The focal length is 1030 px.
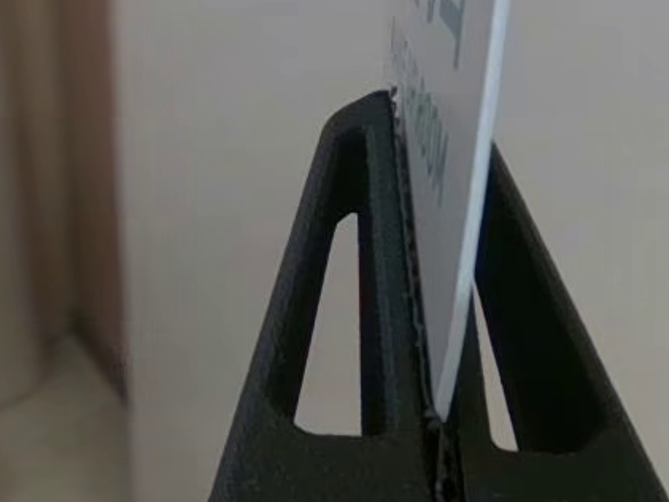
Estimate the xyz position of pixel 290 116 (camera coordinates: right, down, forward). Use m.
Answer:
(-0.022, -0.063, 0.472)

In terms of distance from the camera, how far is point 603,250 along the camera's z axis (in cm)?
36.5

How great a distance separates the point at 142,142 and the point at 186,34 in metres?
0.109

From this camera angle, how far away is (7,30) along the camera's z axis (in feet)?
2.890

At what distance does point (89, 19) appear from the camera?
2.877 feet

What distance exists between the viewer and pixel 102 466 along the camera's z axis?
1.079 meters

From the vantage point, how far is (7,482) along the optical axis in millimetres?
1058

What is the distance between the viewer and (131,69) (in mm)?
566

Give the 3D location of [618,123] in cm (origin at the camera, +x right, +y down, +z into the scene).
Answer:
(9.1, -4.2, 33.3)

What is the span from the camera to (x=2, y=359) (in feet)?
3.604

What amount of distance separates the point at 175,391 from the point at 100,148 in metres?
0.334

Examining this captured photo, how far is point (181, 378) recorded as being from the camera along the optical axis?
2.330 ft

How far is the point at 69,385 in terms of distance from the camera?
1141mm

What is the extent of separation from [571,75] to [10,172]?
2.439ft

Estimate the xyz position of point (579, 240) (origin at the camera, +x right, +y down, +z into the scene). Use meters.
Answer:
(0.087, -0.004, 0.372)
